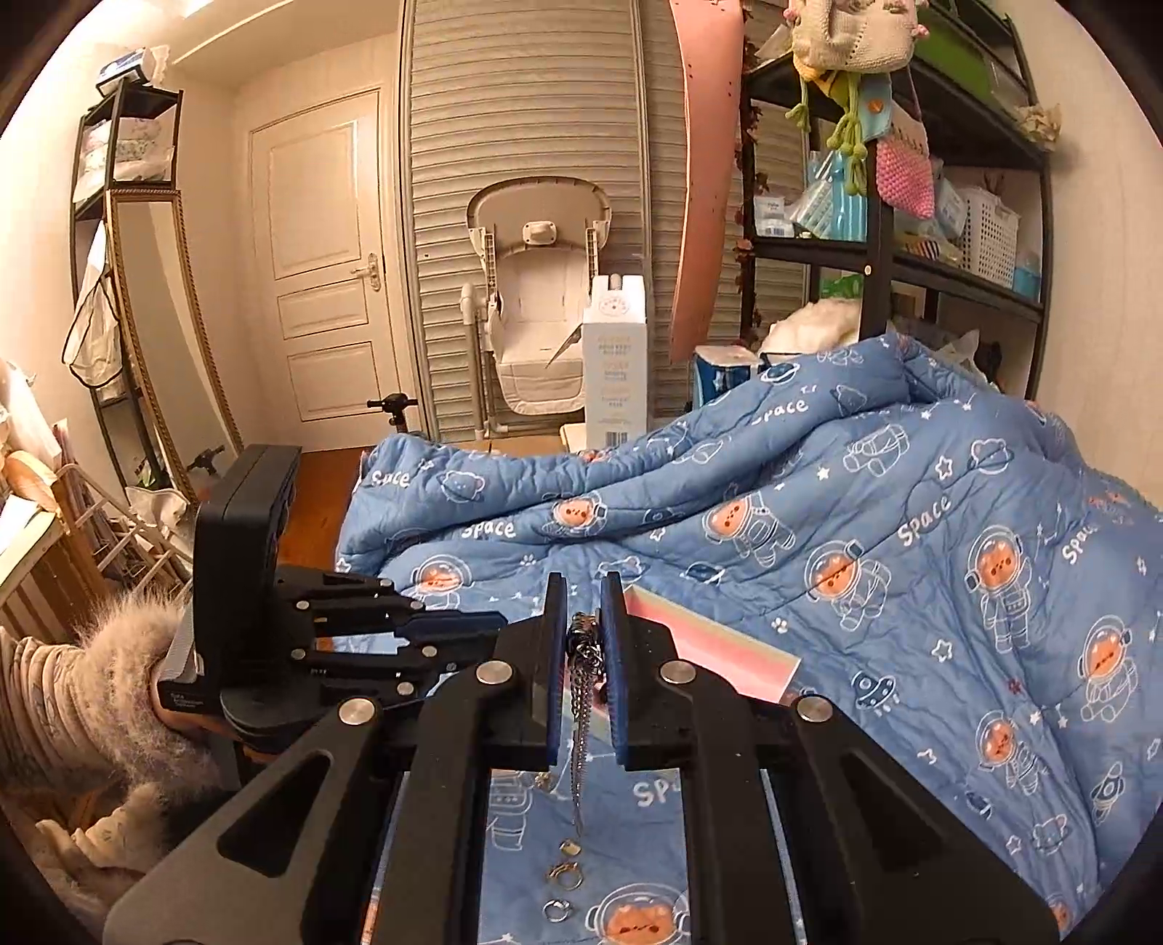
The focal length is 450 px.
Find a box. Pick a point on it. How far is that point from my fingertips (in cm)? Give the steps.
Where the fingertips would meet: at (584, 592), depth ≈ 12.9 cm
Box: at (616, 316), depth ≈ 73.8 cm
Forward = object depth - fingertip depth = 73.8 - 12.9 = 60.9 cm
Right of the fingertips ≈ 6.0 cm
Down from the fingertips ≈ -29.9 cm
Straight-line distance = √(forward² + right² + down²) = √(60.9² + 6.0² + (-29.9)²) = 68.1 cm
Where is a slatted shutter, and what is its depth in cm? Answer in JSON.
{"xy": [514, 86], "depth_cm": 117.1}
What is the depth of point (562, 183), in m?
1.301
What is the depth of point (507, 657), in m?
0.088
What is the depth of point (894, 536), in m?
0.384
